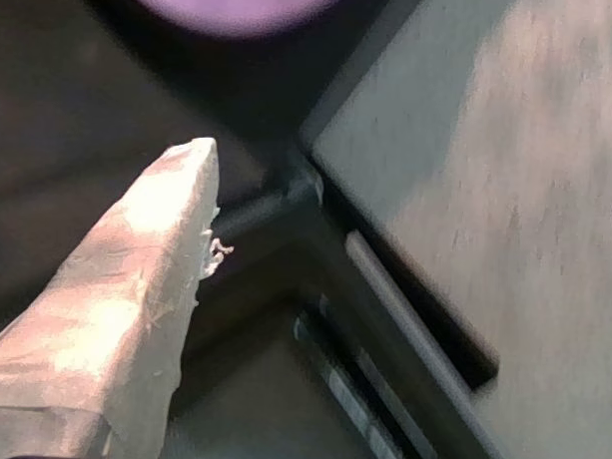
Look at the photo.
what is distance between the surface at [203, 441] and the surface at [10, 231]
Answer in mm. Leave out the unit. 121
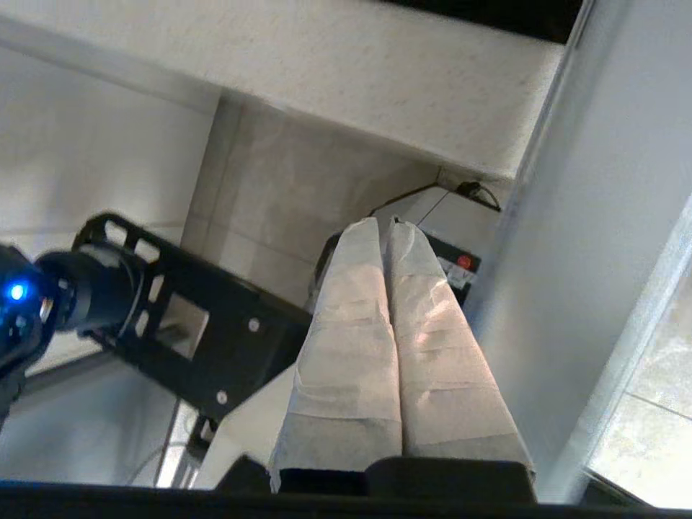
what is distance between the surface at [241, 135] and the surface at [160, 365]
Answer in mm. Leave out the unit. 867
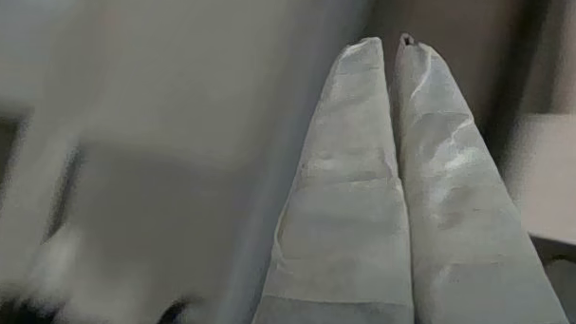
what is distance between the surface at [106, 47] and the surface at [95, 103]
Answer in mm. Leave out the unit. 95
